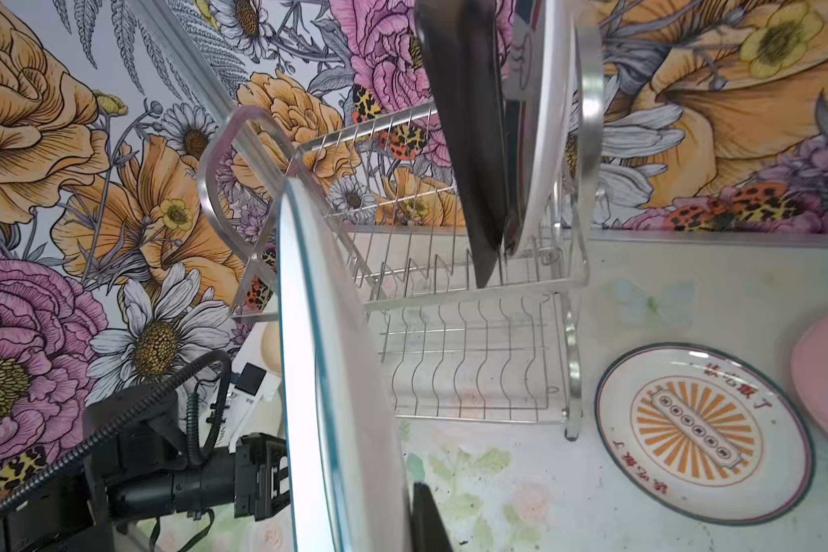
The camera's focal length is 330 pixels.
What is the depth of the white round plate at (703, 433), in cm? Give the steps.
Actual size ≈ 18.9 cm
Edges: (662, 502), (747, 364)
Size in pixels = √((747 - 662)² + (502 - 364)²) = 162 px
Distance = focal length × actual size / size in pixels = 330 × 18.9 / 162 = 38.5 cm
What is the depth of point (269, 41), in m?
0.57
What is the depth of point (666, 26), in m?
0.38
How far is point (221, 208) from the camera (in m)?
0.32
